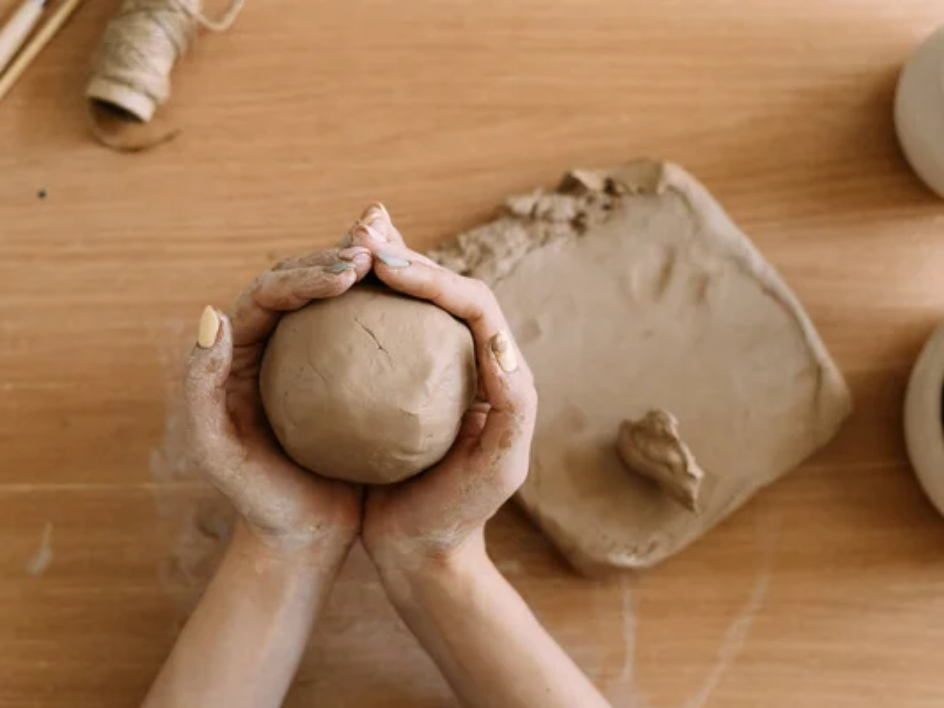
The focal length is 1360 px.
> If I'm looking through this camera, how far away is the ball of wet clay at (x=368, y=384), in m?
0.596 meters.
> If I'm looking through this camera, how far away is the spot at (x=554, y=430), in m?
0.769 meters.
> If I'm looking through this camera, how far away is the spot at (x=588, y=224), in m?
0.796 meters.
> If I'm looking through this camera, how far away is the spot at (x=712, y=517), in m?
0.758 meters.
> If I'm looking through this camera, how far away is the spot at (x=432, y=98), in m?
0.838 meters.
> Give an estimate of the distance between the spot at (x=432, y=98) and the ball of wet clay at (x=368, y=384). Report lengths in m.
0.298 meters.
